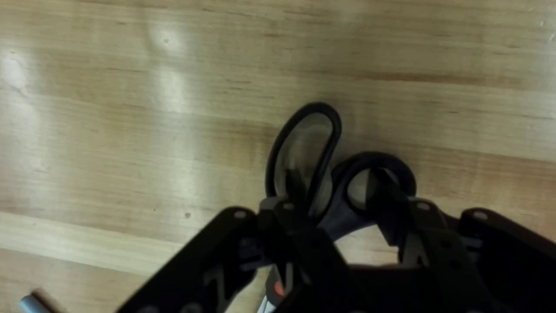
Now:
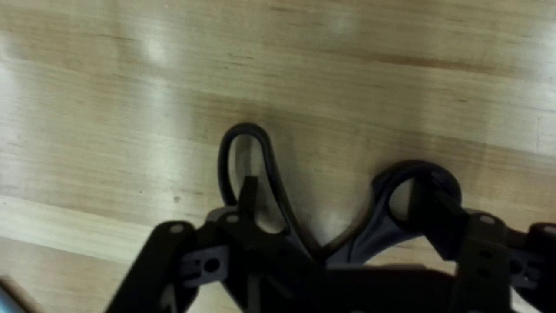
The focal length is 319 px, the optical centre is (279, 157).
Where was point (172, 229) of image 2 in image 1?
on the gripper
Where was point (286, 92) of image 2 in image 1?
[283, 112]
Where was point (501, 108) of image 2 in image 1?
[491, 117]
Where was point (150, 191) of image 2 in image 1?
[163, 209]
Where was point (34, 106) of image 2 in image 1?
[53, 136]
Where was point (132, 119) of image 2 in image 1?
[142, 144]
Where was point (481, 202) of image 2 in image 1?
hidden
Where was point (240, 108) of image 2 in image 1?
[240, 129]
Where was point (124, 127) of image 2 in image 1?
[135, 151]
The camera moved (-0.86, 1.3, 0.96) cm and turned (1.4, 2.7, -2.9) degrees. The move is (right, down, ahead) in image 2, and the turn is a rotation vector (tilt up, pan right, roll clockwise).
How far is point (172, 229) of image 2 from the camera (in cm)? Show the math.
In image 1: it moves with the camera, so can't triangulate
Depth by eye ≈ 10.6 cm
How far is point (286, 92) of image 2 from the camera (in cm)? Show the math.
In image 1: (283, 112)
Lens distortion: small
With the camera's turn undone = (283, 112) rotated by (-1.4, -2.7, 2.9) degrees = (270, 120)
Parallax in y = 120 - 92 = 28 px
Pixels from centre = 120 - 157 = -37 px
Depth = (focal length * move down - pixels from centre * move ahead) / parallax = (319 * 1.3 - (-37) * 0.96) / 28 = (414.7 - (-35.52)) / 28 = 450.22 / 28 = 16.1 cm
